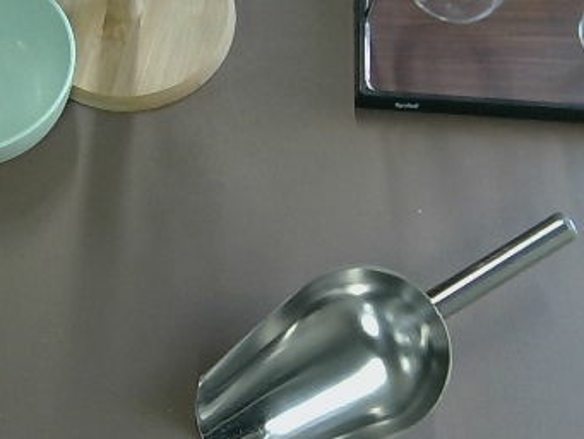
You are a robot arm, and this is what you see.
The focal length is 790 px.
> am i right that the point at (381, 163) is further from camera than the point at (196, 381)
Yes
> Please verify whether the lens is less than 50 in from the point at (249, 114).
Yes
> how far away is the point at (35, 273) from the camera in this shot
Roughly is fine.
Approximately 19 in
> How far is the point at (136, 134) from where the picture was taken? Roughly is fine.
Approximately 20 in
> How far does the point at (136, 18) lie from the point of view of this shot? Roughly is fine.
Approximately 21 in
